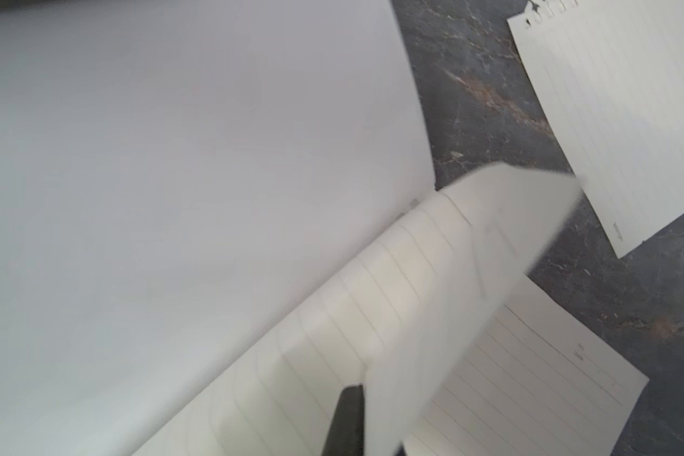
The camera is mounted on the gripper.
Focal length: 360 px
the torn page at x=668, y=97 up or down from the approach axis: Up.
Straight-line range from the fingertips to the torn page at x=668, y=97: 19.1 cm.
